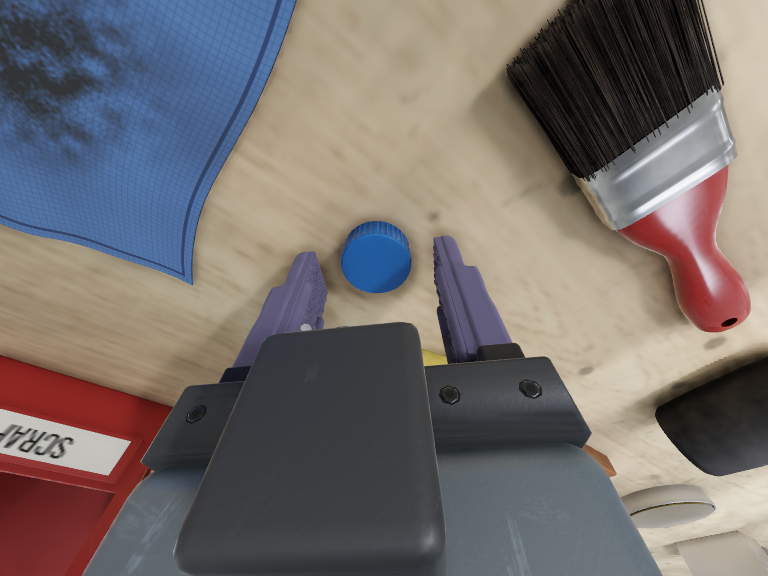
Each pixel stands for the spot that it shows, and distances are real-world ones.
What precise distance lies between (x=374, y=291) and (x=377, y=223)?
3.8cm

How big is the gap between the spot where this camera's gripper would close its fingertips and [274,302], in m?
0.059

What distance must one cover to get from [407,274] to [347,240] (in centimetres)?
3.7

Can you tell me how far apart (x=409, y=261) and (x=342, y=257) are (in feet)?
0.115

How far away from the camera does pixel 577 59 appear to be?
0.342ft

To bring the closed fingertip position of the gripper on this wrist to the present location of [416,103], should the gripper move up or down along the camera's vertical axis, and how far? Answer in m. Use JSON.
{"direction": "up", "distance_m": 0.067}

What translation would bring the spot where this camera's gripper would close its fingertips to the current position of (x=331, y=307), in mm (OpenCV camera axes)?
(-31, 25, 37)

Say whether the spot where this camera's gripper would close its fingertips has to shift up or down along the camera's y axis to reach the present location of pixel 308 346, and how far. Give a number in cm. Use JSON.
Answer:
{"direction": "down", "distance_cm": 2.3}

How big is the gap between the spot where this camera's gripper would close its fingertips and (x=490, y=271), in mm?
71

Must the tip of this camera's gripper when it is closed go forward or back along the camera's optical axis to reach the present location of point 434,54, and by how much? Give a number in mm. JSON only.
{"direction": "back", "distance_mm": 43}

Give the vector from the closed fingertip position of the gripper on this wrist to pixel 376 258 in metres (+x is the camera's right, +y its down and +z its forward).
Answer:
(0.000, -0.004, -0.005)

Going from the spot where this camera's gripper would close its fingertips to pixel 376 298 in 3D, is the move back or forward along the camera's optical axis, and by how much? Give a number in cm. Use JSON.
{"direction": "forward", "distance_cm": 3.2}

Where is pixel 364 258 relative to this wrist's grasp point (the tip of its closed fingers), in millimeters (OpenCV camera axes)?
(-6, -4, -5)

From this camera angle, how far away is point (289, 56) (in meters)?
0.115

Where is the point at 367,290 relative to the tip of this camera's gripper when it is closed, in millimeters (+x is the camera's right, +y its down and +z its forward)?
(-6, 13, 8)

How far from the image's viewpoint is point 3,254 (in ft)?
0.557

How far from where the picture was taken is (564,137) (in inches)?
4.68

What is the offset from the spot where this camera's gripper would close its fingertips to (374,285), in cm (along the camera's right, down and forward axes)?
(-0.2, 1.0, 0.6)

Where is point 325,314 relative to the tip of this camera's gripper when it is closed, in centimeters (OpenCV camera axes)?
(-3.6, 3.0, 4.1)

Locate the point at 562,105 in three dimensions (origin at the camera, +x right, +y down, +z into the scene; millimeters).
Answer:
(70, -71, 115)
